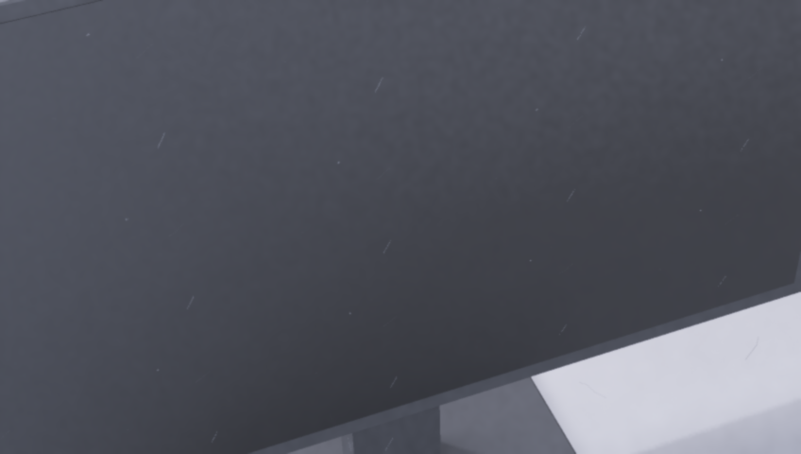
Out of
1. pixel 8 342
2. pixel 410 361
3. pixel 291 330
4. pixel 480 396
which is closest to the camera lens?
pixel 8 342

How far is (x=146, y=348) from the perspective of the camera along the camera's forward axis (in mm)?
758

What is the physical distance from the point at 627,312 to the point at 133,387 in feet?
0.96

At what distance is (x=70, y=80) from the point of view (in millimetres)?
640

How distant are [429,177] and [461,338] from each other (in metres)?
0.13

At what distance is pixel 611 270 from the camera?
0.85 metres

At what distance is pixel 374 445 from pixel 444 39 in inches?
11.47

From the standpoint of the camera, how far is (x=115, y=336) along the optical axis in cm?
74.5

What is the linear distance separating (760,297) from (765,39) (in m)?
0.20

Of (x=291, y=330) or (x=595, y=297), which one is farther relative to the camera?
(x=595, y=297)

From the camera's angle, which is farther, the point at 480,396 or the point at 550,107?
the point at 480,396

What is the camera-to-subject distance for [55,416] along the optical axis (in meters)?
0.77

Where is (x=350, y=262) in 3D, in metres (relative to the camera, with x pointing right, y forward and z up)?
(-0.025, 0.772, -0.018)

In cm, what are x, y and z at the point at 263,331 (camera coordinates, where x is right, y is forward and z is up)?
(-7.1, 78.1, -5.4)

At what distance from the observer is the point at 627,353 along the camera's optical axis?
100.7 cm

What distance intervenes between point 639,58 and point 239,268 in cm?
22.6

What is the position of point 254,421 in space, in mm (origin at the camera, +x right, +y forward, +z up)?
(-80, 824, -106)

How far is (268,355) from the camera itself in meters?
0.79

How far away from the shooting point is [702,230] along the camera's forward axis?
85.9 centimetres

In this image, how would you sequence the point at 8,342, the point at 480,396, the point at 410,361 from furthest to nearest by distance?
the point at 480,396
the point at 410,361
the point at 8,342

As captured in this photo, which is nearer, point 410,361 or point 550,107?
point 550,107

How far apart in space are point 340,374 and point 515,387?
0.19 meters

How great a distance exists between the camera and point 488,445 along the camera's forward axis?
941 millimetres
